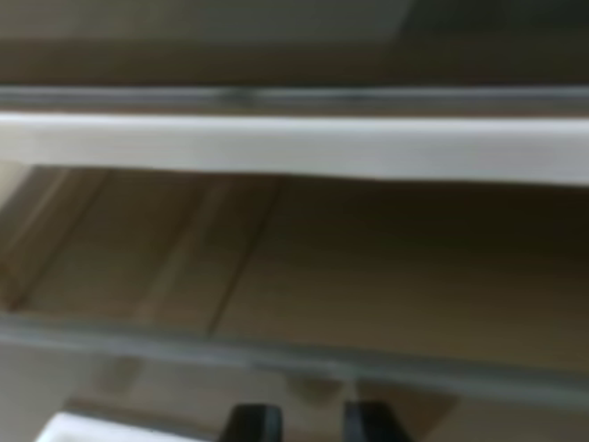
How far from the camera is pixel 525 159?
0.439 ft

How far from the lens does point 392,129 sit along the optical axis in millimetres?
139

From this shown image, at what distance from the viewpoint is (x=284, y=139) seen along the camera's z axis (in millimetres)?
147

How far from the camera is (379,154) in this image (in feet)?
0.467

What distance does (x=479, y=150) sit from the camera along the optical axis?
13.6 cm

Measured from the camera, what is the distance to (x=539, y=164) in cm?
13.4

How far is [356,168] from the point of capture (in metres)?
0.146

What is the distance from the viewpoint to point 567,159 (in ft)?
0.432
